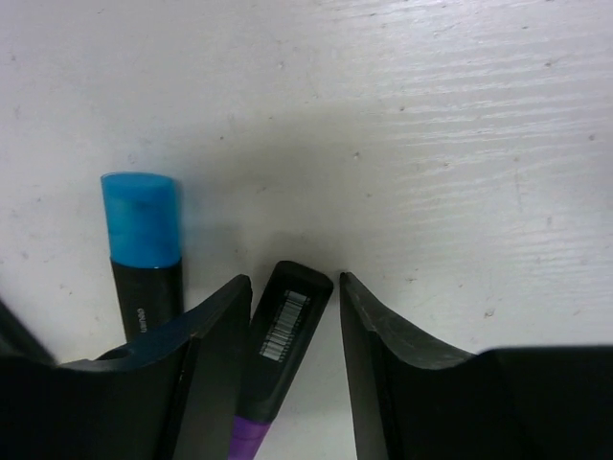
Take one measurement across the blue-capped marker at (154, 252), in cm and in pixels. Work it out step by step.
Physical size ≈ 2.6 cm
Edges: (110, 258), (180, 249)
Size in the image = √((180 − 110)² + (258 − 249)²) = 71 px
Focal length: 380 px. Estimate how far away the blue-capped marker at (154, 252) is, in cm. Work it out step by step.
Distance from the camera = focal length × physical size / size in the image = 380 × 2.6 / 71 = 13.9 cm
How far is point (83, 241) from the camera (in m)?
0.155
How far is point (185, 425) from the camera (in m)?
0.069
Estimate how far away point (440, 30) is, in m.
0.113
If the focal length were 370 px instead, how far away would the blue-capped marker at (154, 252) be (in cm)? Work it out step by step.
Distance from the camera = focal length × physical size / size in the image = 370 × 2.6 / 71 = 13.5 cm
